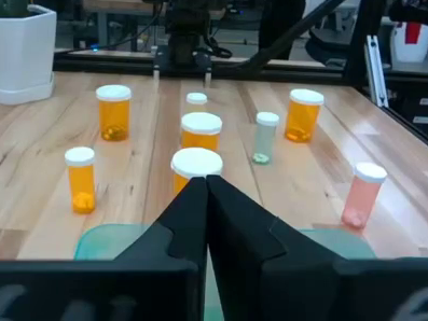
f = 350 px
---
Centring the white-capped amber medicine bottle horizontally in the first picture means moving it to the right.
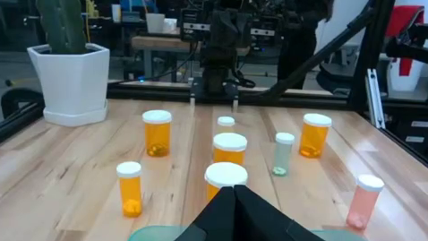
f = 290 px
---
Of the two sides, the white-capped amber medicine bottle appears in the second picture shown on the left.
